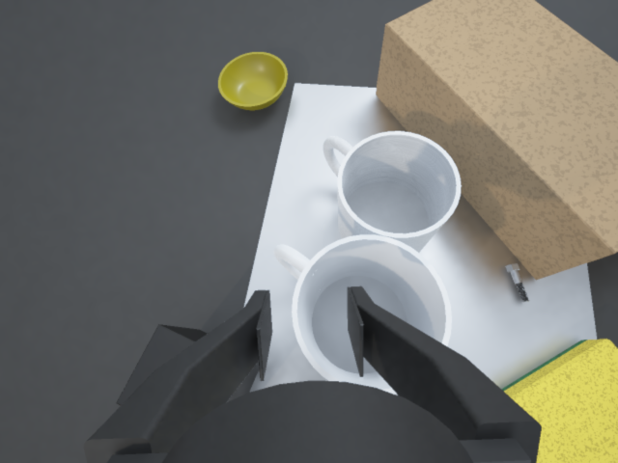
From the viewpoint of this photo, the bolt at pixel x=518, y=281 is 27.1 centimetres away.
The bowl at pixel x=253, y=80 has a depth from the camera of 38.3 centimetres.
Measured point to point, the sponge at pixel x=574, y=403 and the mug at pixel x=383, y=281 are 15.3 centimetres apart.
